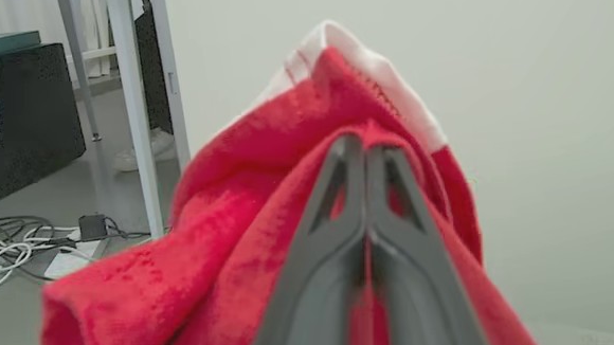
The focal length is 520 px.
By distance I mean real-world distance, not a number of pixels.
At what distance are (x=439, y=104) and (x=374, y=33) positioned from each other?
0.130m

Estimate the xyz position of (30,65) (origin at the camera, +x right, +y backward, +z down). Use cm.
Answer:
(-97.5, -194.3, -38.6)

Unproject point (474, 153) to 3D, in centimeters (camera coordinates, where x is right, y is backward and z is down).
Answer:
(22.5, -67.8, -2.4)

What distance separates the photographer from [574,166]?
2.051 feet

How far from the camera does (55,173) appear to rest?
2144mm

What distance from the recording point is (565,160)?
2.058ft

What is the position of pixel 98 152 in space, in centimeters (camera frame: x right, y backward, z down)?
(-86.0, -231.2, -8.8)

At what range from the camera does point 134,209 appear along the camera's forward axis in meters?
1.717

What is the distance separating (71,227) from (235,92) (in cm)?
105.5

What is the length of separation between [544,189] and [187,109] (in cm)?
55.9

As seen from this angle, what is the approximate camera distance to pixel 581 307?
69.2cm

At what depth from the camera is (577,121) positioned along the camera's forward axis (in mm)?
603

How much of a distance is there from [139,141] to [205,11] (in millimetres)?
457

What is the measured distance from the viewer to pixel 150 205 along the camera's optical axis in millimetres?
1185

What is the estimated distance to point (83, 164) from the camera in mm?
2207

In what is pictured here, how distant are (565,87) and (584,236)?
0.203 m

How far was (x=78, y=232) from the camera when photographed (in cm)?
150.1
